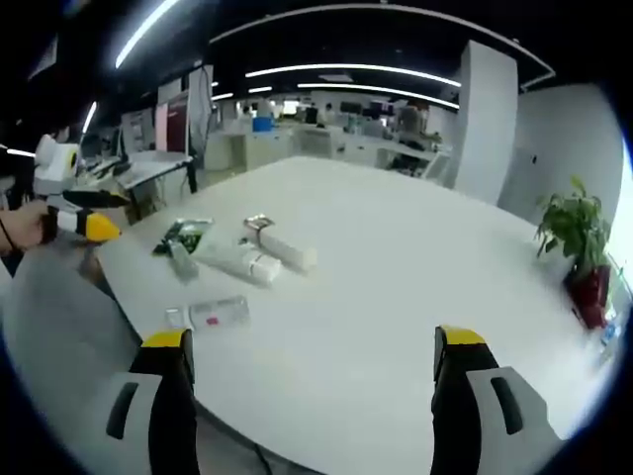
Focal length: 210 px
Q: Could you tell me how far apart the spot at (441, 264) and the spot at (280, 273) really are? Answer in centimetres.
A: 34.2
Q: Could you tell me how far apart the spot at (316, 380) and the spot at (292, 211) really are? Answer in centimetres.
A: 44.3
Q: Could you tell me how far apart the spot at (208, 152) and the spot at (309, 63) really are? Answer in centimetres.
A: 290.1
